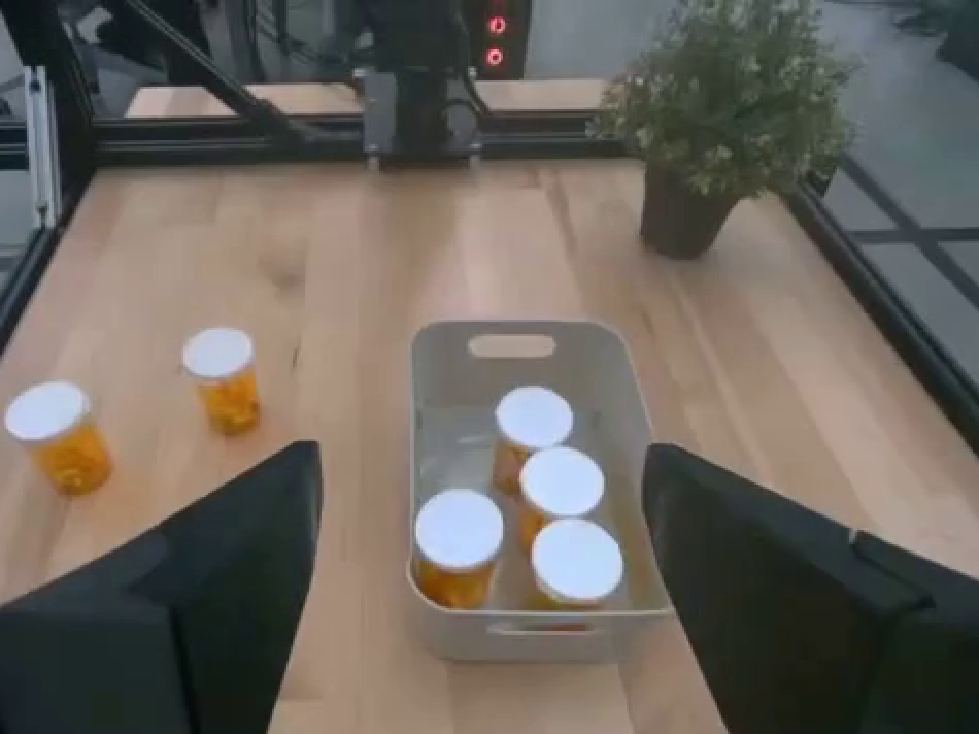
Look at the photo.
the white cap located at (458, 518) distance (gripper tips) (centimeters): 24
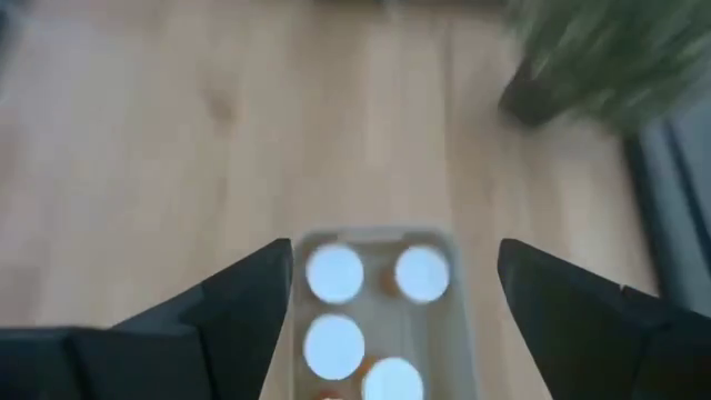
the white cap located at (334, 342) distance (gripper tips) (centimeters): 17
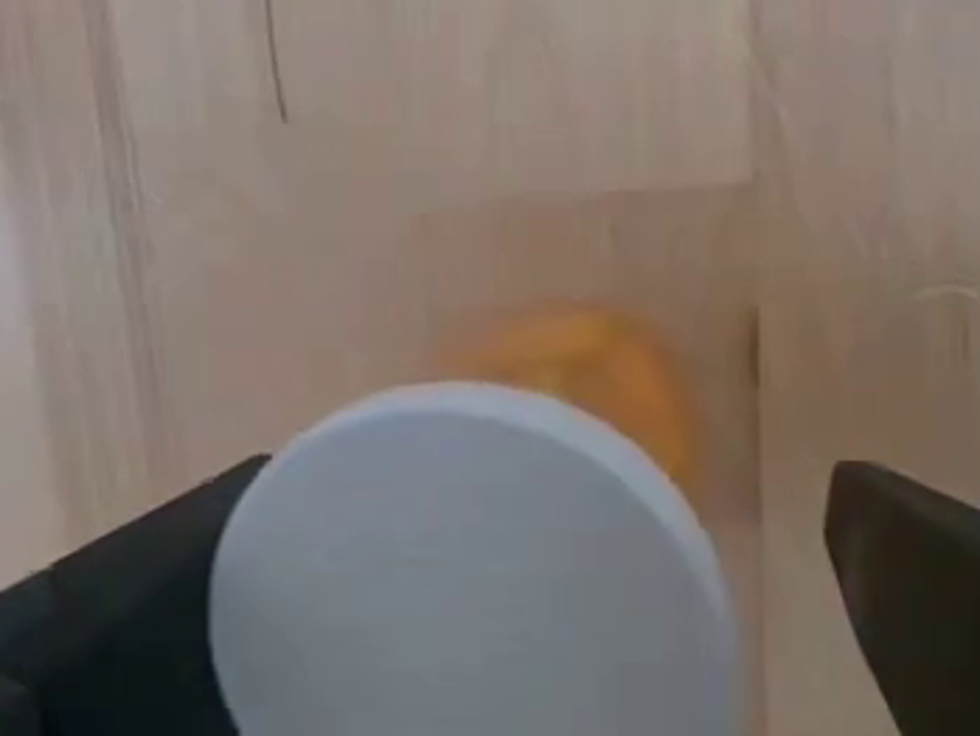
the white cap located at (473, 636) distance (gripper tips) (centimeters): 4
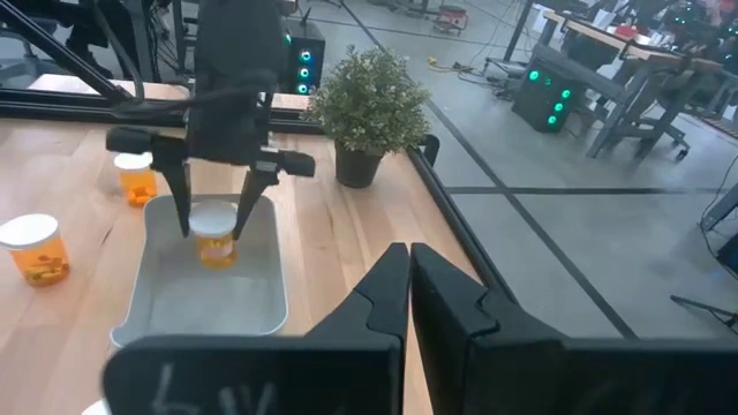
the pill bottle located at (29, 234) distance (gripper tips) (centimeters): 42
